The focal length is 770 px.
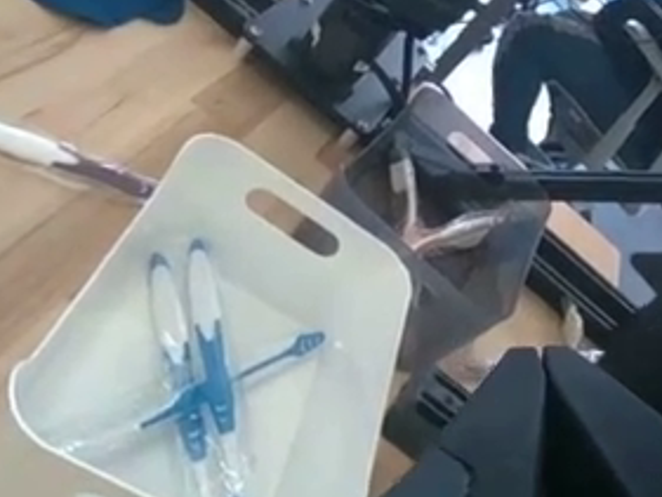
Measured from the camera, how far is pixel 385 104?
2.089ft

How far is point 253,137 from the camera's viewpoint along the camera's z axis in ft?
1.84

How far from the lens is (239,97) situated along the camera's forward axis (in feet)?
1.91

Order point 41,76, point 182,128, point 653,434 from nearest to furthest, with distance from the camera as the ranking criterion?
1. point 653,434
2. point 41,76
3. point 182,128

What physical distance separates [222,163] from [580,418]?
1.146 feet

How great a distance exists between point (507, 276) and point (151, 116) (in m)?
0.25

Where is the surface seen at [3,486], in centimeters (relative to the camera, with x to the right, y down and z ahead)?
(-11.2, 8.4, 29.6)

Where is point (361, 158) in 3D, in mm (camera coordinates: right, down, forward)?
(25, -67, 577)

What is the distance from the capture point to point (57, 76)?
1.615 ft

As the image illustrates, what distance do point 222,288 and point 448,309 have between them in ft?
0.42

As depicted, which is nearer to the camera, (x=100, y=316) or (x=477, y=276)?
(x=100, y=316)

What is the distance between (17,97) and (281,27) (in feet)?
0.75

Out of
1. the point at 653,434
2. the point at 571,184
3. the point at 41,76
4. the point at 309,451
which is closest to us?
the point at 653,434

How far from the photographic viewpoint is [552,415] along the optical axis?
0.277 feet

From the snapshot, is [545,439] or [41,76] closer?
[545,439]

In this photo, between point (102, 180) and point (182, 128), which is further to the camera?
point (182, 128)

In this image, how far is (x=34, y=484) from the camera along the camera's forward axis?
288 millimetres

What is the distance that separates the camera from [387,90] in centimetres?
64.2

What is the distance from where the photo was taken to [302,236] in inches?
18.24

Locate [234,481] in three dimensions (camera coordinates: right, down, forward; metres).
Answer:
(-0.044, 0.111, 0.380)

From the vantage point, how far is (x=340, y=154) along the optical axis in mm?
610

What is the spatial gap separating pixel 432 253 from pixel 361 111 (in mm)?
140

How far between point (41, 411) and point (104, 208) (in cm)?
12.9
